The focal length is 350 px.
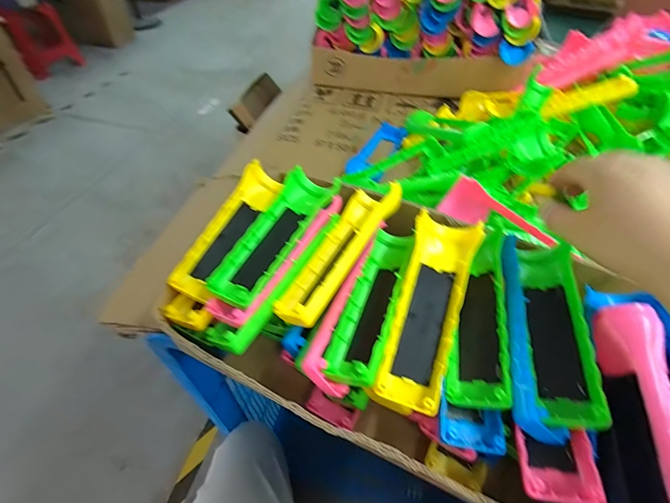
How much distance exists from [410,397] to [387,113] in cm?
56.0

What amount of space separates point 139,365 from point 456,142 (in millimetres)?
1233

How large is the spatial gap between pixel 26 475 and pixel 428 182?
1.491m

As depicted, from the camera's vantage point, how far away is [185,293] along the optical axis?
31.0 cm

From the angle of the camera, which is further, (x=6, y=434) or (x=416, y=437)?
(x=6, y=434)

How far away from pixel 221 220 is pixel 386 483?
0.903m

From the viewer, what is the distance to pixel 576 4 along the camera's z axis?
1.236 metres

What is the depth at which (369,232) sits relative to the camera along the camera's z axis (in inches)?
11.91

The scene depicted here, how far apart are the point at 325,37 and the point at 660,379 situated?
29.56 inches

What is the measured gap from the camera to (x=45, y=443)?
1.145 metres

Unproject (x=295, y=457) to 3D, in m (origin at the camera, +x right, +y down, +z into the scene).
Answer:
(-0.102, 0.538, 0.912)

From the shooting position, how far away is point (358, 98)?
0.696m

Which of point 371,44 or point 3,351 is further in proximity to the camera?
point 3,351

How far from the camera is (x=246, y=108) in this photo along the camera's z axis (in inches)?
47.02

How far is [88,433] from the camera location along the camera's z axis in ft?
3.770

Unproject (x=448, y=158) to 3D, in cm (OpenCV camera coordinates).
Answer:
(15.4, -12.5, 47.3)

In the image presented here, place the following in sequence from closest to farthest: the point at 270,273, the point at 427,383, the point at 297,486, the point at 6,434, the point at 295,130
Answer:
the point at 427,383, the point at 270,273, the point at 295,130, the point at 297,486, the point at 6,434

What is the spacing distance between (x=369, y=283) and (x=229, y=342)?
0.126m

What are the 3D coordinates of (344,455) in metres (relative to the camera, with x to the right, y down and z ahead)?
(0.025, 0.545, 0.935)

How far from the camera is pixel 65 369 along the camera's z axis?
1.245 metres

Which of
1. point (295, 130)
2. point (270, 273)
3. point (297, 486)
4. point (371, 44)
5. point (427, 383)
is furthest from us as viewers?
point (297, 486)

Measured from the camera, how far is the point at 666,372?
22.7 cm

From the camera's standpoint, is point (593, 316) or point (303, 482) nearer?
point (593, 316)
